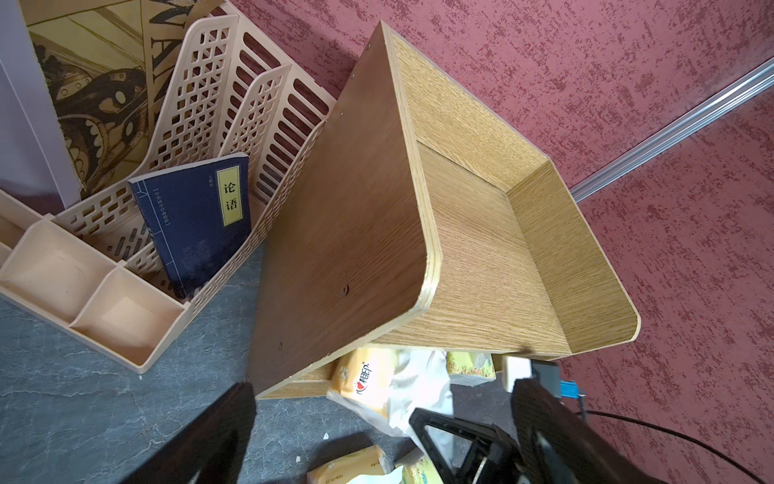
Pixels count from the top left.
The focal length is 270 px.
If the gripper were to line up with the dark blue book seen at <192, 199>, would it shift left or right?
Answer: left
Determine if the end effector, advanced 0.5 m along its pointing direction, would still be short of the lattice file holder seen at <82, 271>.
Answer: no
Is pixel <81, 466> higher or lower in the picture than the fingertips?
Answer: lower
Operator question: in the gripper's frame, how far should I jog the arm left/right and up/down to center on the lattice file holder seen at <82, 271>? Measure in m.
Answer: 0.370 to the left, then 0.094 down
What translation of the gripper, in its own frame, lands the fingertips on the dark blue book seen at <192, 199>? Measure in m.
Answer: 0.244 to the left, then 0.024 down, then 0.268 forward
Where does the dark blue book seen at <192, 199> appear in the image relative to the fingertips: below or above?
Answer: above
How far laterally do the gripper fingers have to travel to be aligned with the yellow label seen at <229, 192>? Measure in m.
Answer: 0.220 to the left
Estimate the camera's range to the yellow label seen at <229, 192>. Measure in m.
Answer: 0.388
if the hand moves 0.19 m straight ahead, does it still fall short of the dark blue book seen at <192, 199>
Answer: yes
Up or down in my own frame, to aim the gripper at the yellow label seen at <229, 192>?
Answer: down
